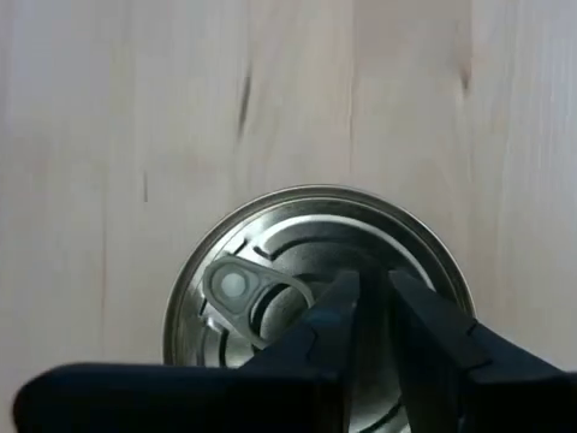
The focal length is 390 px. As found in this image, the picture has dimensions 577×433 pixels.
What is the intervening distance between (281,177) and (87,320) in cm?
8.9

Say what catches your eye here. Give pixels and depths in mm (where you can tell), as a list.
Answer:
- pull ring (233, 289)
- can (321, 235): 124 mm

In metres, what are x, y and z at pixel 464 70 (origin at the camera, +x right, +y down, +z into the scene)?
(0.066, -0.055, 0.141)

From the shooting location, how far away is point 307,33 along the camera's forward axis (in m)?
0.147

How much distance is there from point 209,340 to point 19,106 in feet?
0.380

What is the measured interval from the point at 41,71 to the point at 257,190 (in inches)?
3.75

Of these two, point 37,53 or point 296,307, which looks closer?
point 296,307

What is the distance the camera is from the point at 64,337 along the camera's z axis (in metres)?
0.150

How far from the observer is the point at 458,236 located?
13.8 cm

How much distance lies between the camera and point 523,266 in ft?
0.444

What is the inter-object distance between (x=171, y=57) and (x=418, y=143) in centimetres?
9.9

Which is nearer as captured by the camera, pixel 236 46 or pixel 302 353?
pixel 302 353

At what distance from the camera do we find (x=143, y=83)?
0.501 feet

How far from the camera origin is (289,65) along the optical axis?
0.484 ft

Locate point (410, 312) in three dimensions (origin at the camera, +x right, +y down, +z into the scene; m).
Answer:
(0.025, 0.019, 0.076)

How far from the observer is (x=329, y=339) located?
65 millimetres

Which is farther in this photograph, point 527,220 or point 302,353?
point 527,220

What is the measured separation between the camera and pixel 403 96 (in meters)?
0.142
